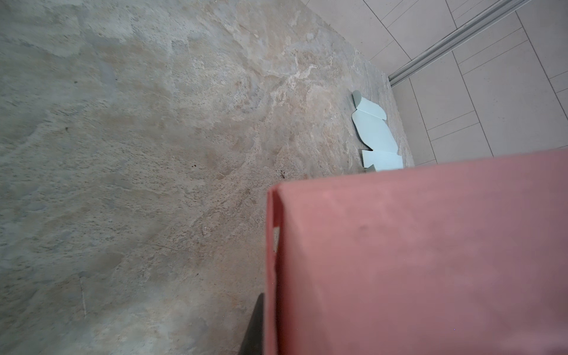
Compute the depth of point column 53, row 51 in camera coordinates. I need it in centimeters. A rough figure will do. Around 15 centimeters.
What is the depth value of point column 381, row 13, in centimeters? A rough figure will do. Around 53 centimeters.
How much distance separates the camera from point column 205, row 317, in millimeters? Around 168 millimeters.
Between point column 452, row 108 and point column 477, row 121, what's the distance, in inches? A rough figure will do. Around 3 inches.
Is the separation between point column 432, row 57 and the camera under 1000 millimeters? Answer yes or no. Yes.
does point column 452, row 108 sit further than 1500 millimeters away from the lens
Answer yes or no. No.
